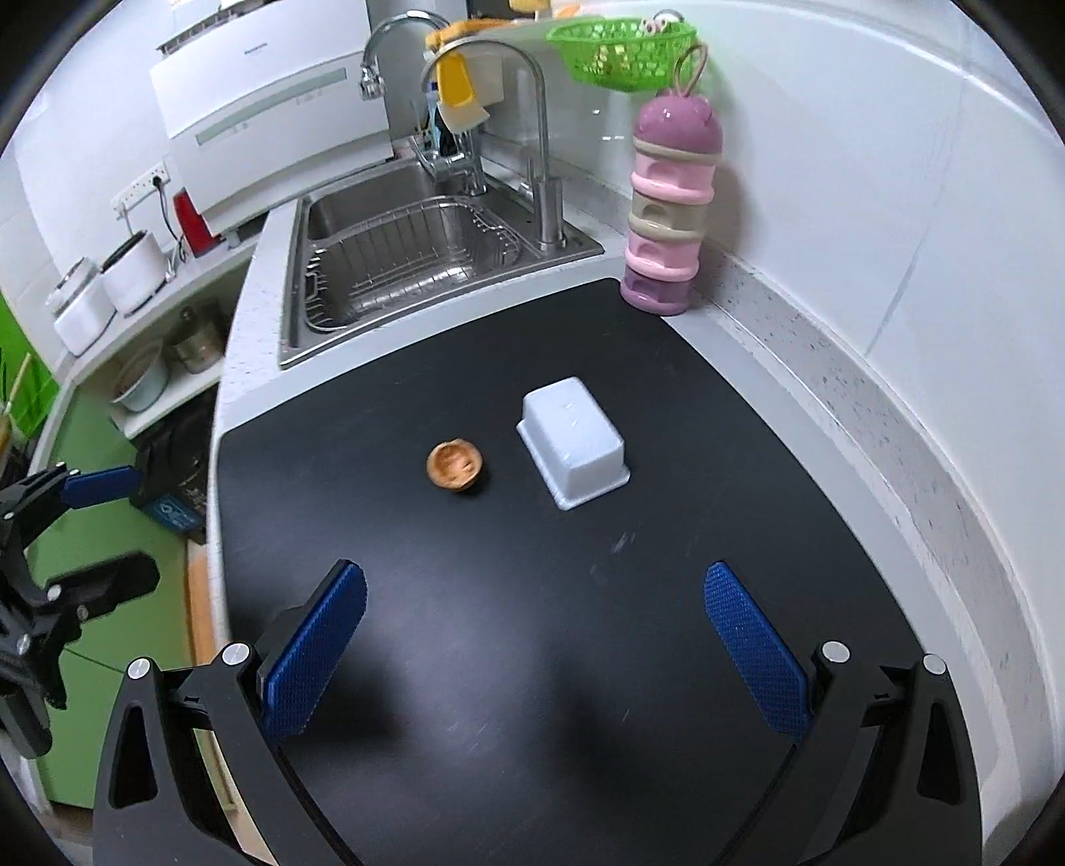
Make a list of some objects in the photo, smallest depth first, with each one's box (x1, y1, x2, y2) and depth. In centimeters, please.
- pink stacked container: [621, 53, 723, 315], 22.7 cm
- white plastic box: [517, 377, 630, 510], 24.7 cm
- metal faucet: [421, 36, 564, 250], 41.0 cm
- stainless steel sink: [279, 160, 602, 367], 61.5 cm
- metal dish rack: [304, 197, 523, 332], 65.5 cm

